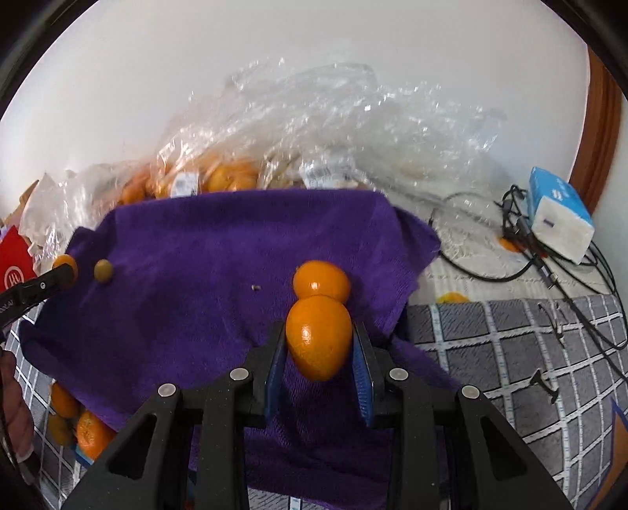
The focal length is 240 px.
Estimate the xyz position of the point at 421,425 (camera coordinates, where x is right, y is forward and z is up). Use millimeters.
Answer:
(29, 52, -44)

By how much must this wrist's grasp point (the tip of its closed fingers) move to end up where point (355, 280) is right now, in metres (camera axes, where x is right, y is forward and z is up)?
(0.024, 0.035, 0.027)

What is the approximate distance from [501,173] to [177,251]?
0.457m

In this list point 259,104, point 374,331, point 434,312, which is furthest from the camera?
point 259,104

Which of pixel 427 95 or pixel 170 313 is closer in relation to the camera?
pixel 170 313

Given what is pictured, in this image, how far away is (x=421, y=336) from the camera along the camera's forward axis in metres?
0.141

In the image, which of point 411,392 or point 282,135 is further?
point 282,135

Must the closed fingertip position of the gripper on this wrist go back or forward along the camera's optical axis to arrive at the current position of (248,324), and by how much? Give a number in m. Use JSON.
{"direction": "forward", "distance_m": 0.021}

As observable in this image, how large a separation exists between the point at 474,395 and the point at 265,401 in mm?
70

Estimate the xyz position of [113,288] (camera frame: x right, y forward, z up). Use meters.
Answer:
(-0.202, 0.174, -0.021)

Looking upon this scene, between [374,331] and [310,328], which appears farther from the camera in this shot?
[374,331]

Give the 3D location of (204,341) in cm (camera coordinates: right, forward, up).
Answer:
(-7.5, 14.2, -4.9)

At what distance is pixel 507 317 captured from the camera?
0.442ft

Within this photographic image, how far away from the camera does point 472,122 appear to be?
0.593ft

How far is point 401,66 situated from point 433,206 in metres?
0.193

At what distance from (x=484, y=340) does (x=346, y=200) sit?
5.96 inches

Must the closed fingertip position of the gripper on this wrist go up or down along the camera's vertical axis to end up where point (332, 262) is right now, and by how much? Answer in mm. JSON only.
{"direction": "up", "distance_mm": 40}

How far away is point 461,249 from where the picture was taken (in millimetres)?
193

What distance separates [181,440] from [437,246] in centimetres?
20.8

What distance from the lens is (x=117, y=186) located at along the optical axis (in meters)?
0.250

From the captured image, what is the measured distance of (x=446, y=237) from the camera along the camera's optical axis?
0.203 meters

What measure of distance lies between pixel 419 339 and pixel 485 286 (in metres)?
0.081

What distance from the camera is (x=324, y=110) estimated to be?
0.784ft

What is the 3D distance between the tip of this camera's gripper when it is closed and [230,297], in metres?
0.076

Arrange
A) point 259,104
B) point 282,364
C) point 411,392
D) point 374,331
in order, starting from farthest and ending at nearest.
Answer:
point 259,104, point 374,331, point 282,364, point 411,392

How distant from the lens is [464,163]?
0.739 ft

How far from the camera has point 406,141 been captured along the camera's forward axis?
8.91 inches
